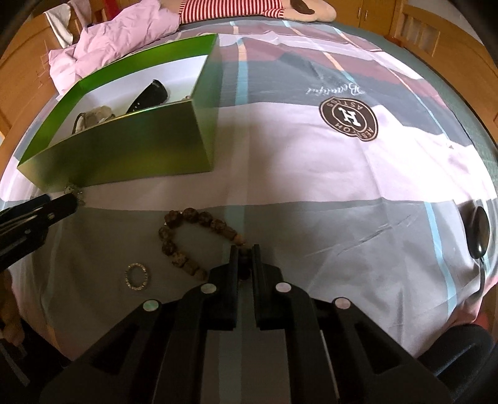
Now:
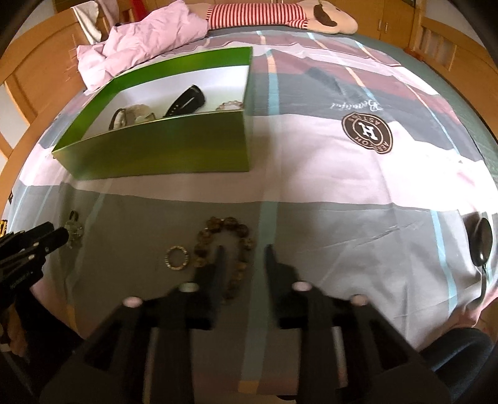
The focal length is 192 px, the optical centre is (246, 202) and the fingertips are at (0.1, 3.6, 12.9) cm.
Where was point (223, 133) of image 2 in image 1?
[177, 128]
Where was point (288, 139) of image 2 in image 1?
[258, 130]
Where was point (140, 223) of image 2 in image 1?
[101, 238]
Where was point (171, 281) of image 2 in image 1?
[134, 302]
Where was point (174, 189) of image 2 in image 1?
[134, 197]
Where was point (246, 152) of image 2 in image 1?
[204, 148]
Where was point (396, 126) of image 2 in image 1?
[380, 110]
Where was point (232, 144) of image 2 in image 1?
[189, 140]
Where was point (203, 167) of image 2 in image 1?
[163, 170]
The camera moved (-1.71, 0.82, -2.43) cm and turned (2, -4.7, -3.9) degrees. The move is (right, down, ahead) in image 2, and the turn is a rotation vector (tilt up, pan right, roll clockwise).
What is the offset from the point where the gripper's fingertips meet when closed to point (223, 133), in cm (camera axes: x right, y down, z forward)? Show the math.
Match in image 1: (177, 128)
Lens distortion: too large to triangulate
Depth by eye ~ 14.6 cm
Right of the camera ~ -1.9 cm
Down from the camera ~ -5.5 cm
Offset = (right, down, depth) - fingertips = (-1.9, -5.5, 14.6) - (0.1, 3.6, 12.9) = (-2.0, -9.1, 1.7) cm
Between the fingers? no
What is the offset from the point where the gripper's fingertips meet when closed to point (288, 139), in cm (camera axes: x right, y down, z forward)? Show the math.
Match in image 1: (258, 130)
Lens distortion: too large to triangulate
Depth by eye ~ 20.8 cm
Right of the camera ~ 4.9 cm
Down from the camera ~ -7.3 cm
Offset = (right, down, depth) - fingertips = (4.9, -7.3, 20.8) - (0.1, 3.6, 12.9) = (4.8, -10.9, 7.9) cm
Between the fingers? no
